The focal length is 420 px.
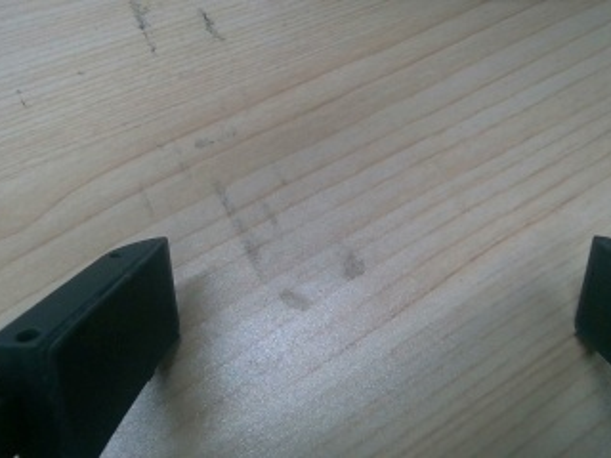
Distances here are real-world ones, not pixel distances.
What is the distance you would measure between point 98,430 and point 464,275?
0.09 metres

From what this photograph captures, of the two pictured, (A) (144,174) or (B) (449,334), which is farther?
(A) (144,174)

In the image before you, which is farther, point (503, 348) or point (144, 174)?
point (144, 174)

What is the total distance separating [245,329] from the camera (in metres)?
0.11

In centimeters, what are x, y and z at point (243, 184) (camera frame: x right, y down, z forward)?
(-1.8, -1.4, 12.6)

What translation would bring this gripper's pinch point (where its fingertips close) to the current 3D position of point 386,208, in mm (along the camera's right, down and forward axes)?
(7, -13, 8)

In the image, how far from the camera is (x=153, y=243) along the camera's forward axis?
87 mm

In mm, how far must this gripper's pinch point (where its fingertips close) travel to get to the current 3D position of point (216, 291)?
42

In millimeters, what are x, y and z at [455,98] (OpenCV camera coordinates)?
(51, -44, 136)

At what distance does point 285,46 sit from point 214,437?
0.12 m

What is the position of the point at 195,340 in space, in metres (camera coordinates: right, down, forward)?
(-0.028, 0.029, 0.109)

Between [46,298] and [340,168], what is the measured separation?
3.31 inches

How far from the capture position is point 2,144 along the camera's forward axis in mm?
136

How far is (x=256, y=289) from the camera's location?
0.371ft

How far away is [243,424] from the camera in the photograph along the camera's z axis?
10.0 cm

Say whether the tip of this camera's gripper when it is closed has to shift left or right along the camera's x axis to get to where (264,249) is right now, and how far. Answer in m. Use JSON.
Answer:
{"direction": "left", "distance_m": 0.028}

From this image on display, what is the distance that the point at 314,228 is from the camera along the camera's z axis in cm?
12.0

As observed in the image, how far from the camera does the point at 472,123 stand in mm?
132

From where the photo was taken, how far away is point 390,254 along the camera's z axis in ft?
0.38

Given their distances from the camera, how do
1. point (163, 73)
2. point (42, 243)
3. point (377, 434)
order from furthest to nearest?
point (163, 73), point (42, 243), point (377, 434)

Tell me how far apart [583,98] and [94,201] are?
16.1 centimetres

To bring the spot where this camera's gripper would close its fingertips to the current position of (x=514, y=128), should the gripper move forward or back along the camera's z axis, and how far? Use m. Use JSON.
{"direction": "forward", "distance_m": 0.018}

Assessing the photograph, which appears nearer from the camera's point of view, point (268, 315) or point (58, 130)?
point (268, 315)

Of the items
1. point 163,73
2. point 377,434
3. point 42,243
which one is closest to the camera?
point 377,434

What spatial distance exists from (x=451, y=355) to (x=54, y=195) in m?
0.12

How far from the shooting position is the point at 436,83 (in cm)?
13.9

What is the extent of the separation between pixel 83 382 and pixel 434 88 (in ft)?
0.42
